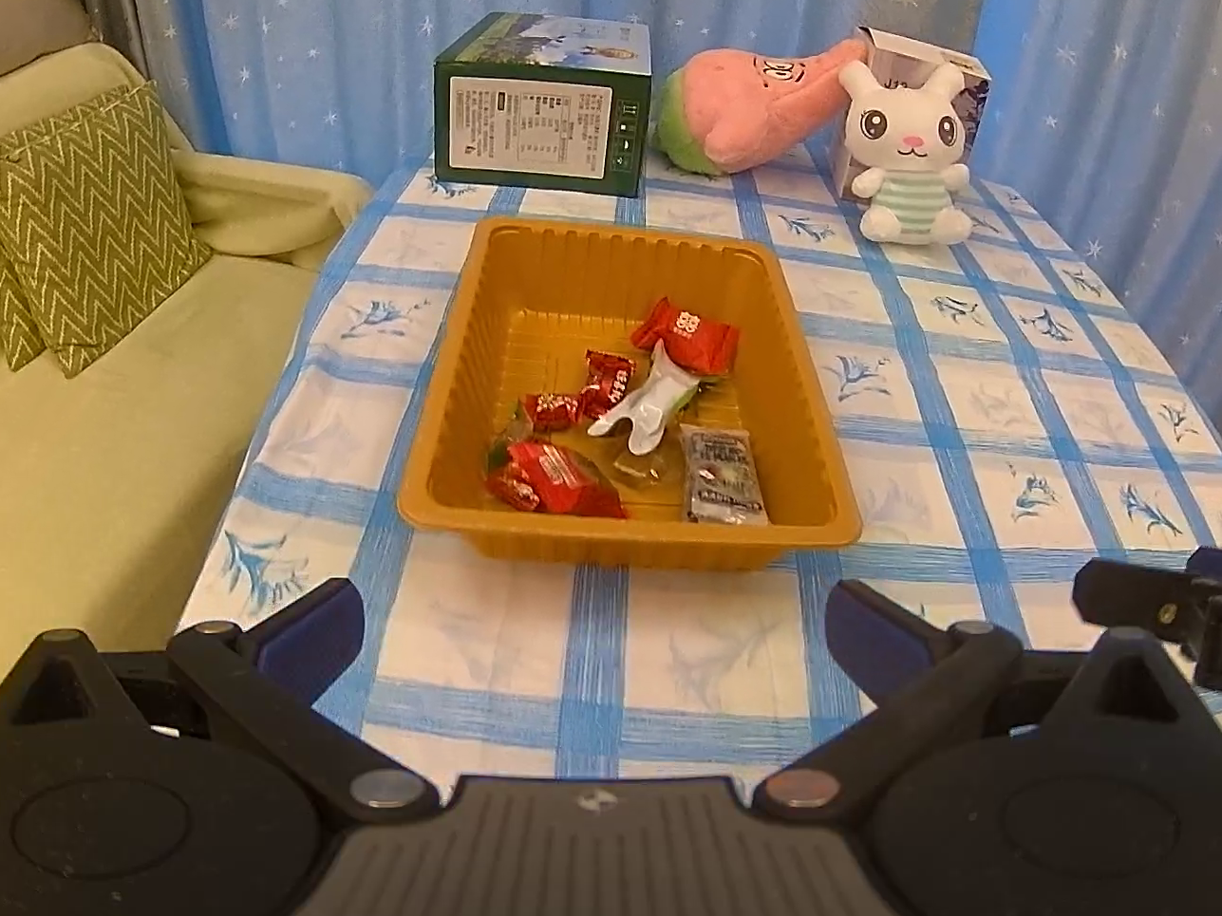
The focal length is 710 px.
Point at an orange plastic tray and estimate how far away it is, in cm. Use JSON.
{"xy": [543, 294], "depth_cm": 51.8}
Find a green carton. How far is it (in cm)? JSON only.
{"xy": [543, 102], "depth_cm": 61.7}
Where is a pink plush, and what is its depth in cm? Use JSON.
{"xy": [733, 110], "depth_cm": 66.3}
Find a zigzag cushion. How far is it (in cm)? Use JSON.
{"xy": [89, 217], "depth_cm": 88.1}
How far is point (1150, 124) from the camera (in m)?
0.709
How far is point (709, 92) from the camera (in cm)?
67.8
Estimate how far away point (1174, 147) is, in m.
0.701
